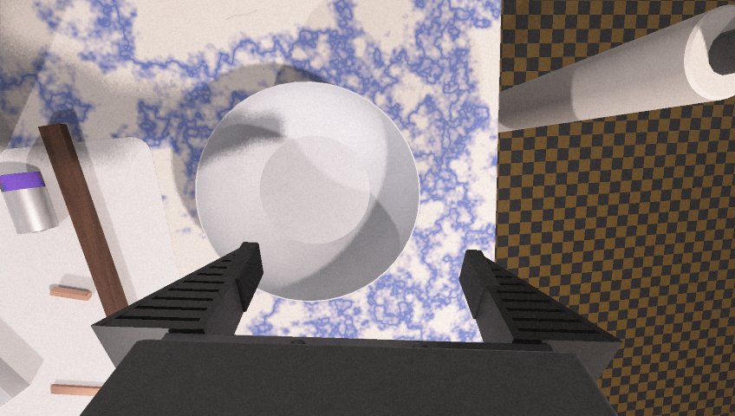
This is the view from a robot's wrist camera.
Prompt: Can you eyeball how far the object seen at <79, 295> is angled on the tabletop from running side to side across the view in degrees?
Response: 14

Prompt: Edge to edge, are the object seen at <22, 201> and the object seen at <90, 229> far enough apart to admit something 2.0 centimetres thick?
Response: No.

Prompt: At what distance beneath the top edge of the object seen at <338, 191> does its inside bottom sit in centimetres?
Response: 5.1

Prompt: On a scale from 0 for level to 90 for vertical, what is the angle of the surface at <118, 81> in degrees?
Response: 0

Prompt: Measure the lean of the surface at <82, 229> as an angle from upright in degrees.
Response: 90

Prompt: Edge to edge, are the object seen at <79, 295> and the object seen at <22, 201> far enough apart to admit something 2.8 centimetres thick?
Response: Yes.

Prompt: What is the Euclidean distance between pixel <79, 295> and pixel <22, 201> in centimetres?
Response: 9.5

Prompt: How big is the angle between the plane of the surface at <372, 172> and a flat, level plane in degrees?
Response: 30

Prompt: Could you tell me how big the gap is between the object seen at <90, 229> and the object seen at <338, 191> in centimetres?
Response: 12.0

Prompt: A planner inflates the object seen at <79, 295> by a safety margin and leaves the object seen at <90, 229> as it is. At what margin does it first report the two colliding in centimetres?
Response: 1.0

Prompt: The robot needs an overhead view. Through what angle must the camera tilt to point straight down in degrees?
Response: 11

